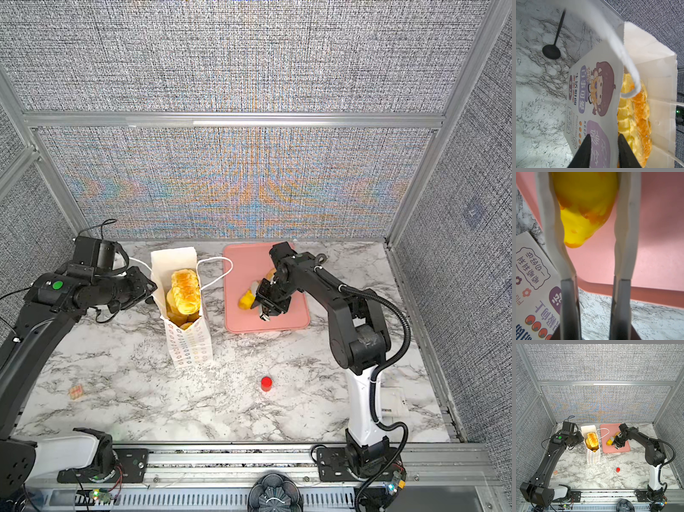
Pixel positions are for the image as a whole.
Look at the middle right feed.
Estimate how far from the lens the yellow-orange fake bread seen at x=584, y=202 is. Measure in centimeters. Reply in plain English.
The yellow-orange fake bread seen at x=584, y=202 sits 7.4cm from the camera.
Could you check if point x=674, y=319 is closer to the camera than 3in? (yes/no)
no
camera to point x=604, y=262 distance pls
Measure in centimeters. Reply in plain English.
The distance from the camera to point x=604, y=262 is 14.8cm.
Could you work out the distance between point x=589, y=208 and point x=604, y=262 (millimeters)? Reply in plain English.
The distance of point x=589, y=208 from point x=604, y=262 is about 83mm.
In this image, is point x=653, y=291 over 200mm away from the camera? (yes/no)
no
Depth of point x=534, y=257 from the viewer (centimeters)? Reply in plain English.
The camera is separated from point x=534, y=257 by 20.6cm.
